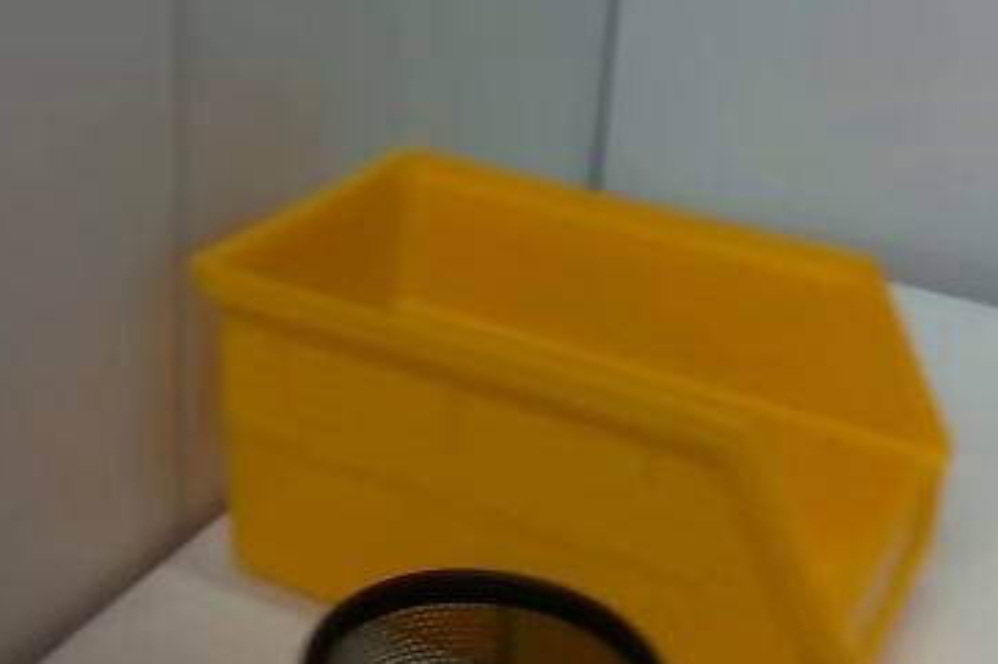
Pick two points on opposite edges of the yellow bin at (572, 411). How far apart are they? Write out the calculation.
Physical size ≈ 24.5 cm
Edges: (221, 367), (931, 536)
Size in pixels = √((931 − 221)² + (536 − 367)²) = 730 px
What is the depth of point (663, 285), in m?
0.60
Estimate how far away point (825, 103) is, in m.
0.88
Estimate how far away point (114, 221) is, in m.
0.53
